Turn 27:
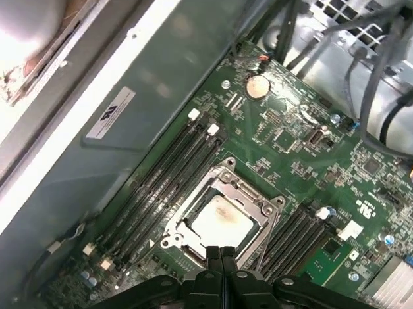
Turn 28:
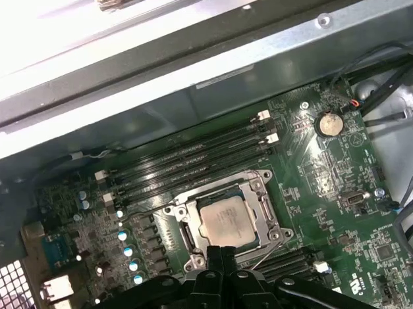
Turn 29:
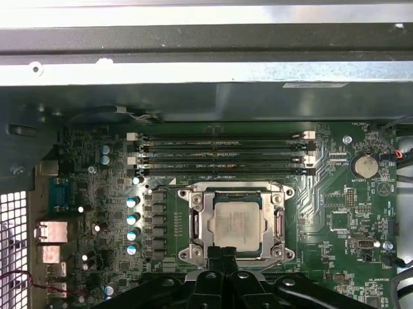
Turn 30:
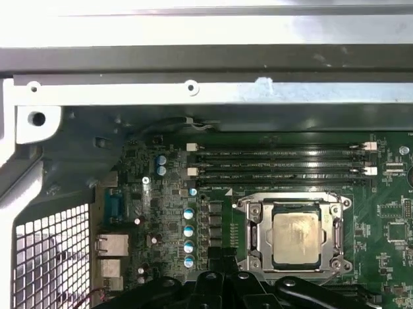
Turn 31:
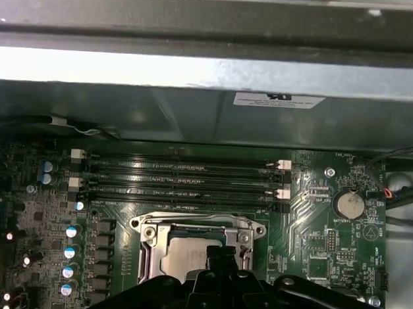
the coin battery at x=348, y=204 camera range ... 193 mm
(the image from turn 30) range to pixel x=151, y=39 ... 258 mm
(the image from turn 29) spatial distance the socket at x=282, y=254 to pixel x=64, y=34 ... 220 mm
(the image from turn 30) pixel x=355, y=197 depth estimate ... 230 mm
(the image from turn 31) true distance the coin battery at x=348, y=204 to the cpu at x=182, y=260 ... 129 mm
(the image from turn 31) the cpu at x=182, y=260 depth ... 186 mm
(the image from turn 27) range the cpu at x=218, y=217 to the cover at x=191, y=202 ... 27 mm
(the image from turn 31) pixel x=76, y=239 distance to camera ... 194 mm
